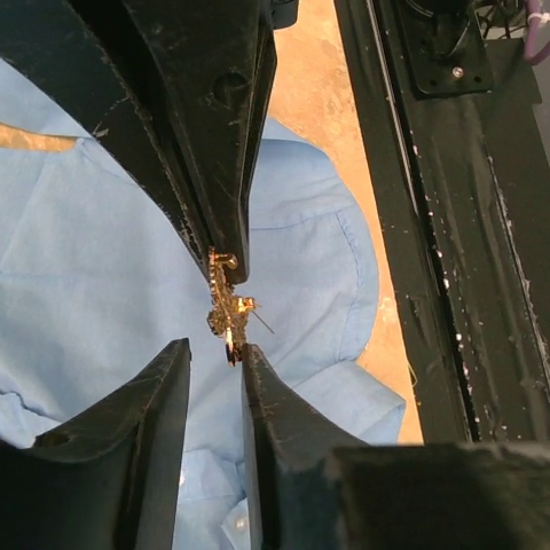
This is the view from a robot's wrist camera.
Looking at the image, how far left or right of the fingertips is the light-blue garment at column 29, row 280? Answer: left by 13.9 cm
